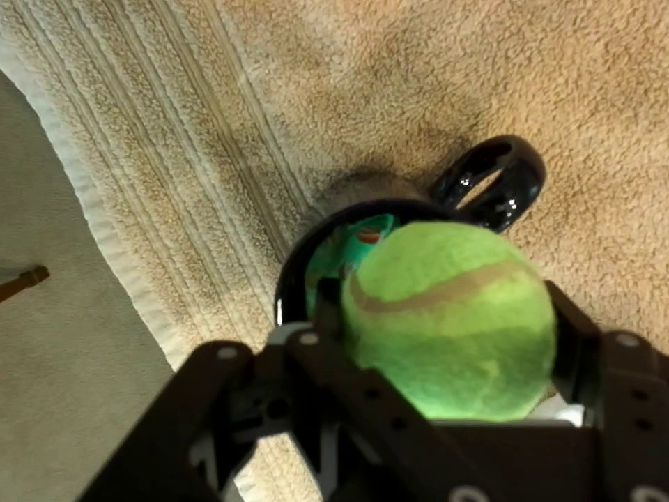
Is it more than 8cm from the camera to the yellow-green tennis ball at 453,327? (Y/N)
Y
Let me check the distance from the surface at 38,330 to the surface at 568,72. A rough figure will do.
121cm
Taking the surface at 481,201 as the reference, how far behind it is the surface at 21,109 in depth? A rough figure will do.
84cm
